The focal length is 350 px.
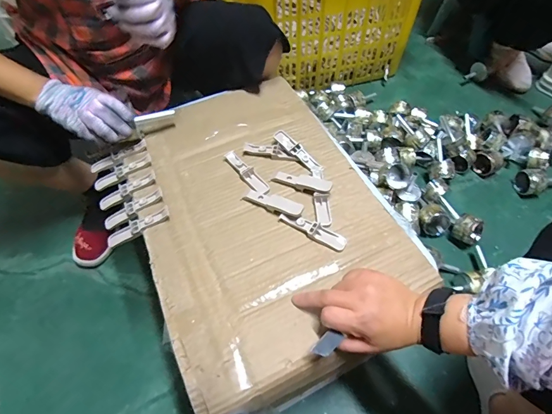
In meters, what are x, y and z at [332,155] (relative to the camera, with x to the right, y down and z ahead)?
(0.094, -0.087, 0.583)

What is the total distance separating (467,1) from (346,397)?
1.24 metres

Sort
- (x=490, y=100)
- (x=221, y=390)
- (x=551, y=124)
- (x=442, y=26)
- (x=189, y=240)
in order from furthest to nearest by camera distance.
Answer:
1. (x=442, y=26)
2. (x=490, y=100)
3. (x=551, y=124)
4. (x=189, y=240)
5. (x=221, y=390)

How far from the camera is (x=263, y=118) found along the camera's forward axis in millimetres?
640

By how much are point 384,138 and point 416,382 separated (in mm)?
588

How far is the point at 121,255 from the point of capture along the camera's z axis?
82.2 cm

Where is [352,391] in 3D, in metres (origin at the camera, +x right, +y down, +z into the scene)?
(0.141, 0.340, 0.655)

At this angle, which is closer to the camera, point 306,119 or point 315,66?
point 306,119

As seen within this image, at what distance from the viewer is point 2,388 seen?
0.69 metres

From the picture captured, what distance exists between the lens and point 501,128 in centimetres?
96.0

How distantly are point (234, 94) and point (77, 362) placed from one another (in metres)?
0.61

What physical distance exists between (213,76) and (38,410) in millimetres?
702

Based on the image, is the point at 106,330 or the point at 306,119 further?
the point at 106,330

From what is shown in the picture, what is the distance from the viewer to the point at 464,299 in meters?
0.37

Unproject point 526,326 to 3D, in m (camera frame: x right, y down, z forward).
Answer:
(0.222, 0.106, 0.308)

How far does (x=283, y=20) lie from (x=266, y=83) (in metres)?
0.31

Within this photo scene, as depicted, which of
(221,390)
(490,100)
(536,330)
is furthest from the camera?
(490,100)

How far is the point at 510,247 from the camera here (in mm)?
787

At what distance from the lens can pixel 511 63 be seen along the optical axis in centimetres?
112.8

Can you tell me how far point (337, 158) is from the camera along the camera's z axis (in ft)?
1.90

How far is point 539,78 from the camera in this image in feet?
3.64

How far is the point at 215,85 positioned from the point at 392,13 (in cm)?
63.4

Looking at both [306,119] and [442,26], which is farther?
[442,26]
